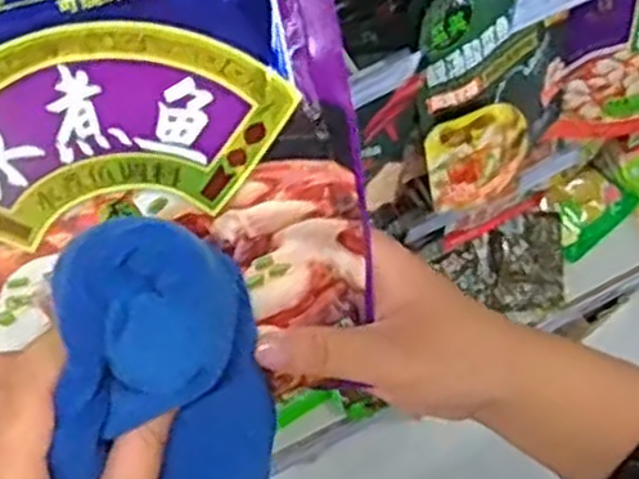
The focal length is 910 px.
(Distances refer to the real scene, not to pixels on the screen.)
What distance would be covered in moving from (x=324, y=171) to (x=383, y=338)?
6.6 cm

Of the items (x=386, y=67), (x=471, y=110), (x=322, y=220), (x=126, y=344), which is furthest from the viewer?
(x=471, y=110)

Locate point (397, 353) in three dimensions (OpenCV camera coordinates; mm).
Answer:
(30, 43, 344)

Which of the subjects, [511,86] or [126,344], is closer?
[126,344]

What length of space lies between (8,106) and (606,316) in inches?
52.66

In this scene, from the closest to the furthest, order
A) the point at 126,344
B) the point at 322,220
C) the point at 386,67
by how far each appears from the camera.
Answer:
the point at 126,344 → the point at 322,220 → the point at 386,67

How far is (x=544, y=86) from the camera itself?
0.928m

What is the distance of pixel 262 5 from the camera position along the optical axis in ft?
0.999

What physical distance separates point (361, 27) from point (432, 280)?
1.498 ft

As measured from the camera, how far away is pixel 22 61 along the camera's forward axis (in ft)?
1.009

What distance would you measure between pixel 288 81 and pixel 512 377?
147 millimetres

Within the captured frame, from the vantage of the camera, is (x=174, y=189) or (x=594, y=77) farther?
(x=594, y=77)

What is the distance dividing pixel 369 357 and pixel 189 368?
7.5 cm

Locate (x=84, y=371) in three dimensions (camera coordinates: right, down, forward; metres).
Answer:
(-0.078, 0.044, 0.301)

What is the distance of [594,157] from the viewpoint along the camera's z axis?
1456 millimetres

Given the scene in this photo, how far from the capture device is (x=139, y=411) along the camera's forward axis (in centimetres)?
31.2

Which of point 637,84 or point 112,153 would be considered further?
point 637,84

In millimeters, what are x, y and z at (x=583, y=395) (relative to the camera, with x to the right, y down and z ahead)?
(109, 65, 371)

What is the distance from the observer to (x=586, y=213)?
4.839ft

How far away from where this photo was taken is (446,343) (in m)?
0.355

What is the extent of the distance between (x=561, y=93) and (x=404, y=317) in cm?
66.8

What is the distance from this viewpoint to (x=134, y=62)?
0.307m

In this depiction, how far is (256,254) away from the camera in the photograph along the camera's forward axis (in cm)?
33.5
